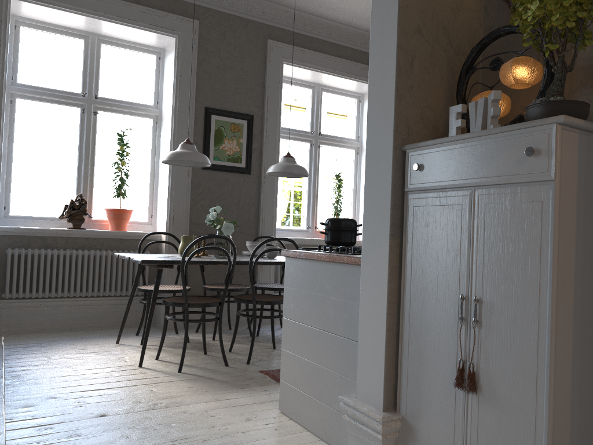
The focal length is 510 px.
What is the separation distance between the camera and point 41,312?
4.47m

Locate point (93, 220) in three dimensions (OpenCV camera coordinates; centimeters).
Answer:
(-214, -2, 488)

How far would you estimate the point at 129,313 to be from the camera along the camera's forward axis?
4859 mm

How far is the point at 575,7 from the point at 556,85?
235 mm

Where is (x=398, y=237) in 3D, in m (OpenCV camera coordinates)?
(0.30, 0.06, 1.95)

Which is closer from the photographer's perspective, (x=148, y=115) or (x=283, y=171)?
(x=283, y=171)

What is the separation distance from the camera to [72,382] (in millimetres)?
3060

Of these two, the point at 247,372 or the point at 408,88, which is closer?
the point at 408,88

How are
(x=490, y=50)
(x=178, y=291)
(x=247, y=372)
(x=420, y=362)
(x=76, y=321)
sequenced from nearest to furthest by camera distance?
1. (x=420, y=362)
2. (x=490, y=50)
3. (x=247, y=372)
4. (x=178, y=291)
5. (x=76, y=321)

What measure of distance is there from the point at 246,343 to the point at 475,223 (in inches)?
122

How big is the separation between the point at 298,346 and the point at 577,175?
1585mm

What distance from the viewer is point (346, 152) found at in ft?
35.3

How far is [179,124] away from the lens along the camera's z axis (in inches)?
192

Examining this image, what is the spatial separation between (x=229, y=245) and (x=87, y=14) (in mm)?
2439

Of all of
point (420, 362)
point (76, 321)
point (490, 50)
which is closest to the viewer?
point (420, 362)

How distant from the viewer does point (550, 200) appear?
1422 mm

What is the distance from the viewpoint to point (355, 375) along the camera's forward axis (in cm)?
215

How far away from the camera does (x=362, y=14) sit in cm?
543

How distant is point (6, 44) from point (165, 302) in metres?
2.57

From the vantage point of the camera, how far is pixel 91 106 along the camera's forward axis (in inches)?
191

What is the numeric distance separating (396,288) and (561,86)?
885mm

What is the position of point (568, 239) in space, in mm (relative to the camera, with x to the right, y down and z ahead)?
(696, 46, 1429)

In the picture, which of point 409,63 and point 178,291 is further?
point 178,291
